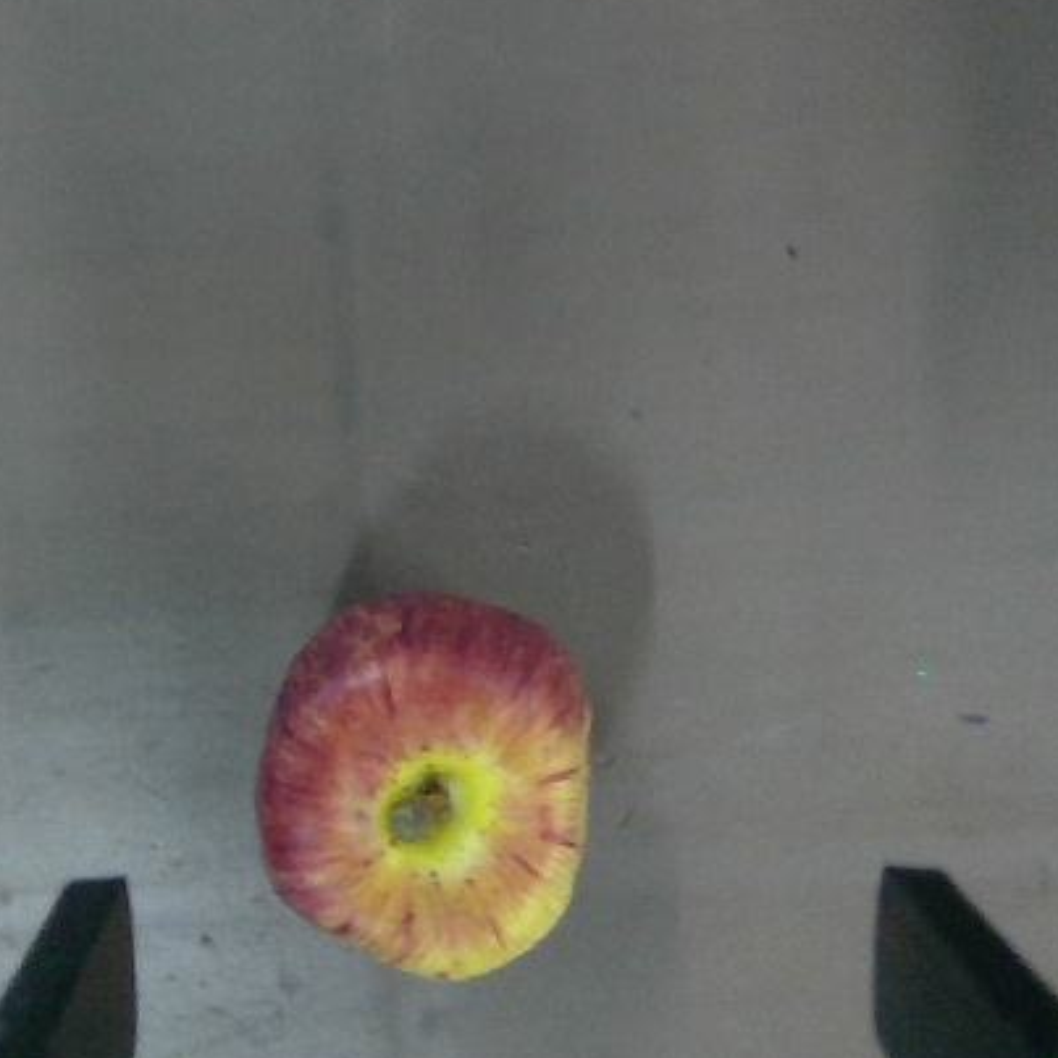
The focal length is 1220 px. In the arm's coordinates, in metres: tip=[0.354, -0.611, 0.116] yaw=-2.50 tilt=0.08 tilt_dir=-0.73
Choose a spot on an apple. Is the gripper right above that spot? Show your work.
Apple: at (421, 791)
Going straight down, the gripper lands at: (483, 789)
Error right in the image ≈ -0.010 m
Error up in the image ≈ -0.002 m
Image right, in the arm's axes = (cos(yaw), sin(yaw)) = (cos(-2.50), sin(-2.50)) = (-0.801, -0.598)
Image up, in the arm's axes = (-sin(yaw), cos(yaw)) = (0.598, -0.801)
Move = error right · image right + error up · image up = -0.010 · (-0.801, -0.598) + (-0.002) · (0.598, -0.801) = (0.007, 0.008) m
Target = tip + move = (0.354, -0.611) + (0.007, 0.008) = (0.361, -0.603) m
Length of the move = √(0.007² + 0.008²) = 0.011 m
Lined up (within 0.02 m)? 0.011 < 0.02, so yes
